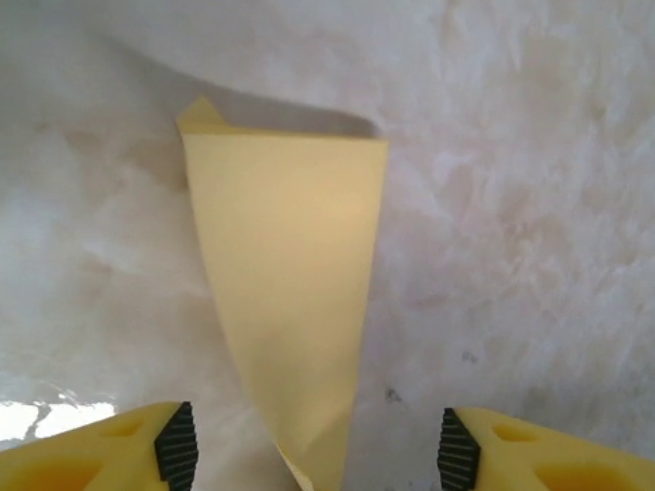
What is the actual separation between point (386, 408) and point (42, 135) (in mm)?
183

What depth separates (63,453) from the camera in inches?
2.81

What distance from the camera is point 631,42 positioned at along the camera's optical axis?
301mm

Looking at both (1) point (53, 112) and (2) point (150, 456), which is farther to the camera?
(1) point (53, 112)

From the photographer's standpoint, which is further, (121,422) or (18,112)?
(18,112)

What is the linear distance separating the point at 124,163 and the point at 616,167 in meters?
0.290

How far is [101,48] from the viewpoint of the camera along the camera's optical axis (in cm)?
14.1

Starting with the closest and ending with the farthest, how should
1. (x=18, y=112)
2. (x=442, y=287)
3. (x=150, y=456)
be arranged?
(x=150, y=456), (x=18, y=112), (x=442, y=287)

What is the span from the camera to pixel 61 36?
13.5 cm

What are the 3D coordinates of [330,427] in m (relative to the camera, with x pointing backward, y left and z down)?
(-0.228, -0.001, 0.077)

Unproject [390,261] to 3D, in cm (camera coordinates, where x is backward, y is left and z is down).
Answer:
(-22.7, -2.7, 0.7)

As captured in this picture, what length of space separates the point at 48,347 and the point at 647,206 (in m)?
0.367

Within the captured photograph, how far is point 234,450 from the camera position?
20.1 cm

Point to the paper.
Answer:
(290, 272)

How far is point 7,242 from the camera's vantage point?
0.139 m

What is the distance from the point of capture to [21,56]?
13.1 cm

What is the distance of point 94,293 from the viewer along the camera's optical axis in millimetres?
156

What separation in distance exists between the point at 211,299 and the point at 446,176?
0.117 meters
